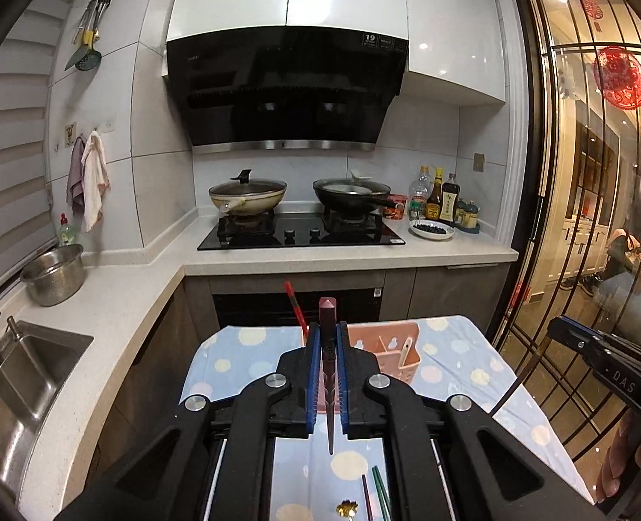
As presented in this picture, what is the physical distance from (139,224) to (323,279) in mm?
639

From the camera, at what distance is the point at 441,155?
50.76 inches

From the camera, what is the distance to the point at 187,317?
0.807m

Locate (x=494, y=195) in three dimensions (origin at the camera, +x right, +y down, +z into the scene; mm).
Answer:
(823, -310, 1020)

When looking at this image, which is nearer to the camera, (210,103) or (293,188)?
(210,103)

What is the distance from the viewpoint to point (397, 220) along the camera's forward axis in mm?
1237

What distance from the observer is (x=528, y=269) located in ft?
2.905

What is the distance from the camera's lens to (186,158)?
106.3 cm

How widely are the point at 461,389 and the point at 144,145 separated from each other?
1096 mm

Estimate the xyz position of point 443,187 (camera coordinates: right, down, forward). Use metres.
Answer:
(0.572, -0.340, 1.105)

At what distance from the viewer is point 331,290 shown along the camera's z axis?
0.875 metres

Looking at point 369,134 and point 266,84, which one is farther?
point 369,134

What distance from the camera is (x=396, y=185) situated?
1.335m

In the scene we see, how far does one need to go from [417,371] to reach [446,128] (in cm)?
132.7

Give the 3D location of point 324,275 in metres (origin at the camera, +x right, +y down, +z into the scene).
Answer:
(0.012, 0.047, 0.845)

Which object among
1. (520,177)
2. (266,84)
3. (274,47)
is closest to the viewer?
(274,47)

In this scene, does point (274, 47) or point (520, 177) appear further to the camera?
point (520, 177)

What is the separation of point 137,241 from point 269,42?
0.806m

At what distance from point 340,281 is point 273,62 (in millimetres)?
811

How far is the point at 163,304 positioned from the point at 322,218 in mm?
787

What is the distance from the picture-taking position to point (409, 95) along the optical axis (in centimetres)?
113.6

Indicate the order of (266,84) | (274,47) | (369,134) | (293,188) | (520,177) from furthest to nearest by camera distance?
(293,188) > (369,134) > (520,177) > (266,84) > (274,47)

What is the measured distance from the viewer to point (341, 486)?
0.265 meters
